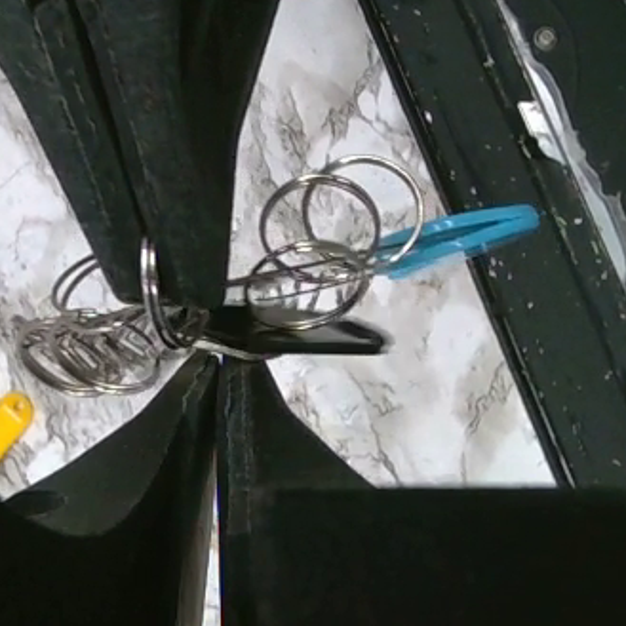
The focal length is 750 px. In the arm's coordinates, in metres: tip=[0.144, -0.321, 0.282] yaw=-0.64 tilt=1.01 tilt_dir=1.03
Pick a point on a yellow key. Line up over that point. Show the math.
Yellow key: pixel (8, 421)
Going straight down, the gripper lands at: (315, 363)
Offset right in the picture: about -0.176 m
Offset up in the picture: about -0.032 m
Picture right, in the arm's axes = (cos(yaw), sin(yaw)) = (cos(-0.64), sin(-0.64)) = (0.802, -0.597)
Picture up, in the arm's axes = (-sin(yaw), cos(yaw)) = (0.597, 0.802)
Move = offset right * picture right + offset up * picture up = -0.176 * (0.802, -0.597) + (-0.032) * (0.597, 0.802) = (-0.160, 0.079) m
New position = tip + move = (0.144, -0.321) + (-0.160, 0.079) = (-0.016, -0.242) m
Length of the move = sqrt((-0.160)^2 + 0.079^2) = 0.178 m
Lined up before the move (within 0.02 m)? 0.178 >= 0.02, so no
